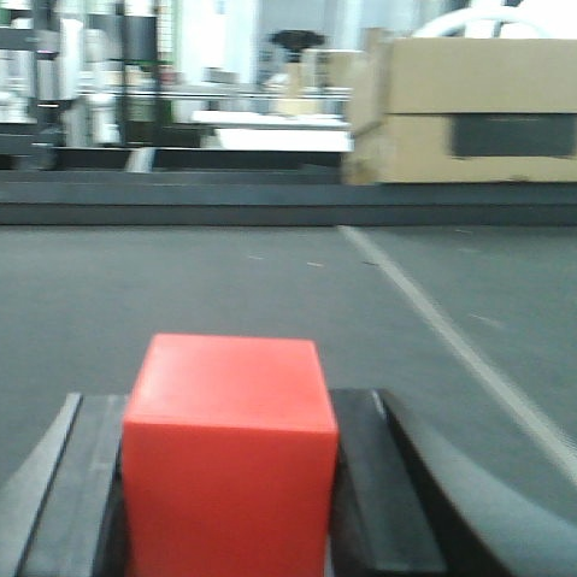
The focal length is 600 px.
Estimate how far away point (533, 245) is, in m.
1.023
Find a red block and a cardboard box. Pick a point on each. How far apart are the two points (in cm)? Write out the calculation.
Red block: at (229, 442), depth ≈ 9.1 cm
Cardboard box: at (446, 109), depth ≈ 102.2 cm
Difference in the image plane ≈ 48.6 cm
Depth difference = 102.2 - 9.1 = 93.1 cm
Straight-line distance = √(difference in the image plane² + depth difference²) = √(48.6² + 93.1²) = 105.0 cm
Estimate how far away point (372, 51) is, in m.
1.112
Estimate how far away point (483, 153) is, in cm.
105.2
